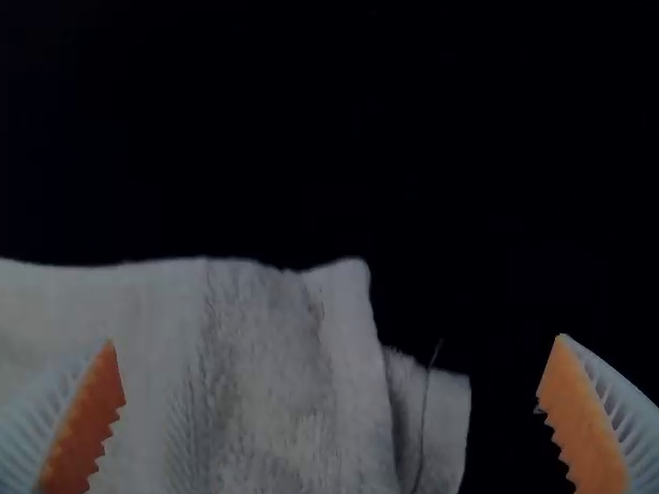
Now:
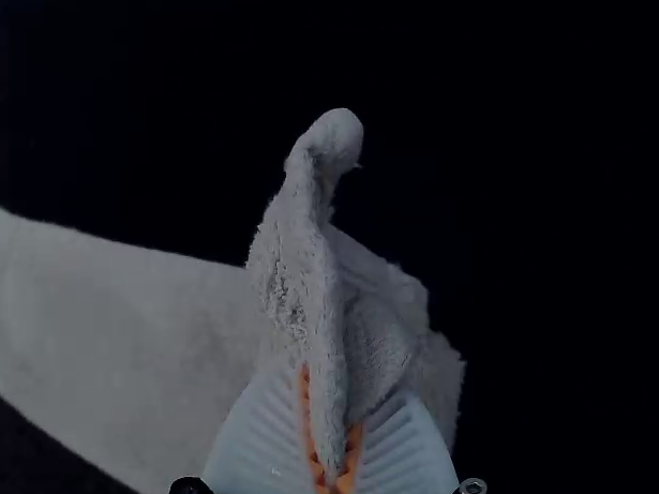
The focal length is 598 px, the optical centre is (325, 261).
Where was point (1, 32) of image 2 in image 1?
out of view
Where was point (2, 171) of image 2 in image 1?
out of view
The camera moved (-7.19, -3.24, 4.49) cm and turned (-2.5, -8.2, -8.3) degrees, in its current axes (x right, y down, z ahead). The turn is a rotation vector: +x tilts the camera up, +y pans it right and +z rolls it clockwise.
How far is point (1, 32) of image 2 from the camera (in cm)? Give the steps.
Match in image 1: out of view, so can't triangulate
Depth by eye ≈ 47.1 cm
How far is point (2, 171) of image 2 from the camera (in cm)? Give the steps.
Match in image 1: out of view, so can't triangulate
Depth by eye ≈ 35.0 cm
